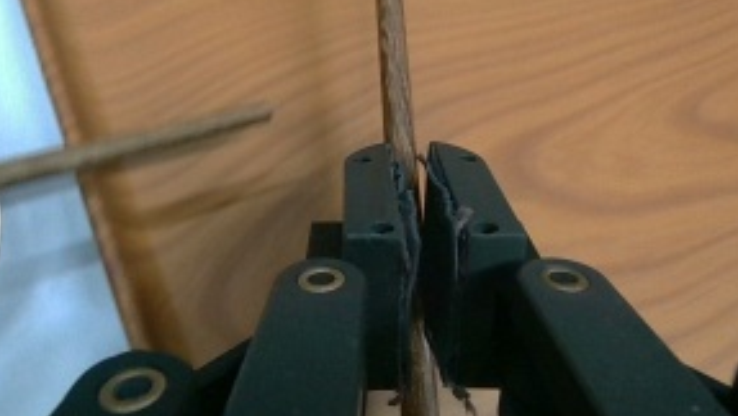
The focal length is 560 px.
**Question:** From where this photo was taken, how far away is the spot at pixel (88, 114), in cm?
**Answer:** The spot at pixel (88, 114) sits about 12.0 cm away.

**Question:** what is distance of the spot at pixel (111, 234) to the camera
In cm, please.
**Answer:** That's 10.6 cm.

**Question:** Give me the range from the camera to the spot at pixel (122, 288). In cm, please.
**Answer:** The camera is 10.2 cm from the spot at pixel (122, 288).

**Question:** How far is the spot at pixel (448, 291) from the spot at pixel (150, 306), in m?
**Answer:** Around 0.061 m, point to point.

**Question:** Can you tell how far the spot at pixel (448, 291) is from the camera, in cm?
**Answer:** Looks like 8.2 cm.

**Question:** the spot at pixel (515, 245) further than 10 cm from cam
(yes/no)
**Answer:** no

